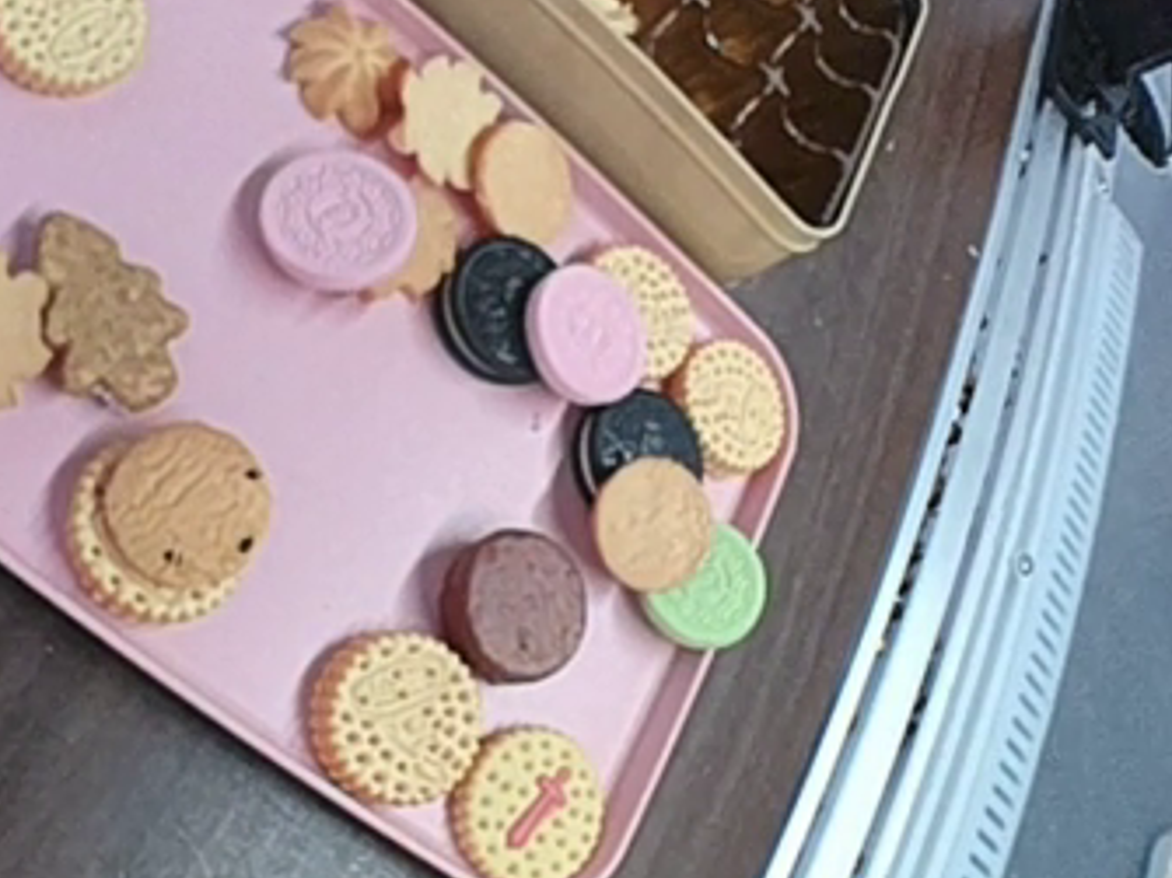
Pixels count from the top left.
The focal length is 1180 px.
1. When the ruffled tan cookie at (341, 64) and the black cookie at (638, 428) are slid together sideways, which edge of the black cookie at (638, 428) makes contact, left or right?
Left.
2. If a divider were set up midway between the ruffled tan cookie at (341, 64) and the black cookie at (638, 428), which compartment would the black cookie at (638, 428) end up in, from the camera's view: left or right?
Right.
3. If a horizontal line swept up the image from its bottom edge, which would it touch first, the black cookie at (638, 428) or the ruffled tan cookie at (341, 64)?
The black cookie.
